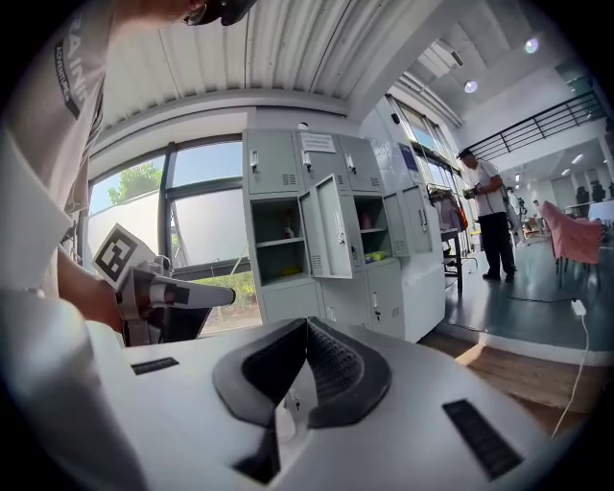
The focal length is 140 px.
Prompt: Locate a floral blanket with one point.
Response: I don't see any floral blanket in this image.

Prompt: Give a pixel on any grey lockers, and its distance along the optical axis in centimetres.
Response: (384,278), 83.1 centimeters

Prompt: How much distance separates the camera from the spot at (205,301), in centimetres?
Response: 15.2 centimeters

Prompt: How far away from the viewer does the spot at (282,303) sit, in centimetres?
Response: 65.8 centimeters

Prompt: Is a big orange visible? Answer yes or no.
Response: no

